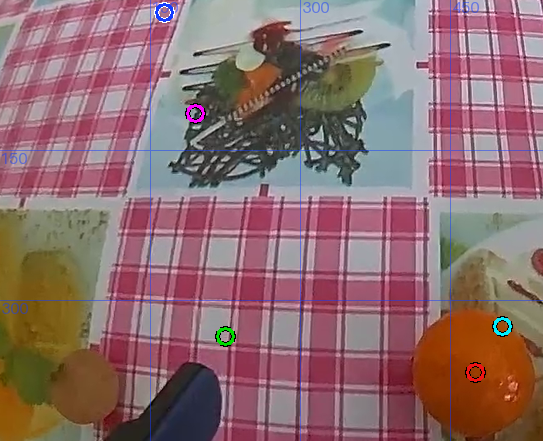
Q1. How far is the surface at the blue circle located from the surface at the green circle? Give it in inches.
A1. about 6.7 inches

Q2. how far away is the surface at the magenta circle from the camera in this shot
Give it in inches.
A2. about 8.6 inches

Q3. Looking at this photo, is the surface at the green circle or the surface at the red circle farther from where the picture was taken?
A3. the surface at the green circle

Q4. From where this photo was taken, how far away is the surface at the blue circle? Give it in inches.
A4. about 9.8 inches

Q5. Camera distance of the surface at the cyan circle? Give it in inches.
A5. about 5.0 inches

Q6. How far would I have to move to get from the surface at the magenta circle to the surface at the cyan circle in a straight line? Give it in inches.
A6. about 6.0 inches

